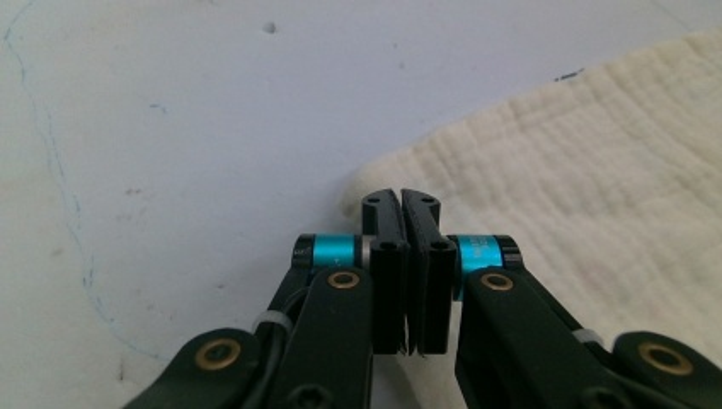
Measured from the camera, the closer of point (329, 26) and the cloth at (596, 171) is the cloth at (596, 171).
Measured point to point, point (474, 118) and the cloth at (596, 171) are 0.05 metres apart.
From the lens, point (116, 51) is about 0.15 metres away.
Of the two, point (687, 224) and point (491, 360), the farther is point (687, 224).
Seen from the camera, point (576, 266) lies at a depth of 0.12 metres.
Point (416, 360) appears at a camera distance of 0.09 metres.
